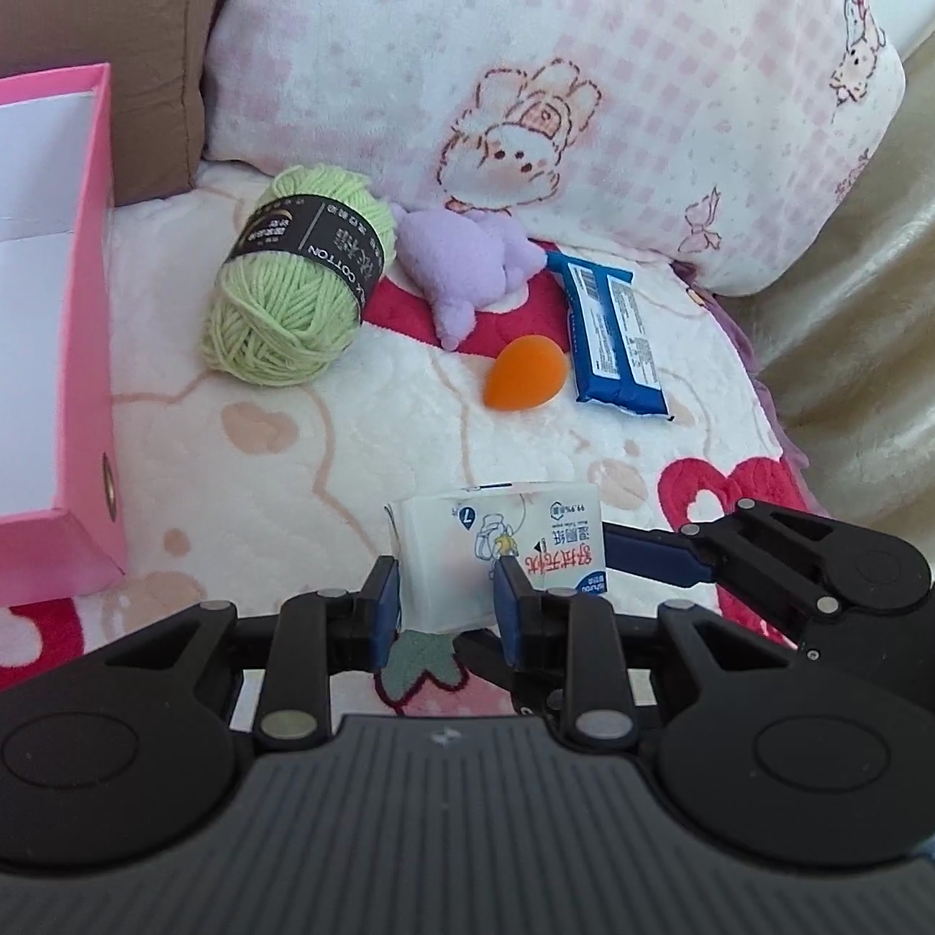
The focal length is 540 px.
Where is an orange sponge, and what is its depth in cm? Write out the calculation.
Position in the image: (525, 375)
Opposite edges: (488, 373), (568, 373)
Apparent span = 568 - 488 = 80 px
Real span ≈ 4.7 cm
Distance from the camera = focal length * real span / apparent span = 540 * 4.7 / 80 = 31.7 cm
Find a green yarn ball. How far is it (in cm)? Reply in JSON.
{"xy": [295, 274], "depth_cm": 20.9}
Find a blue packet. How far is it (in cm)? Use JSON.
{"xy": [615, 339], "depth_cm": 35.2}
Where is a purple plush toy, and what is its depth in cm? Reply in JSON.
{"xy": [460, 260], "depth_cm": 30.4}
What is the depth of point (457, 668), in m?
0.230
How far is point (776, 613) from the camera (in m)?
0.141
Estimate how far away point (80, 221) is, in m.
0.127
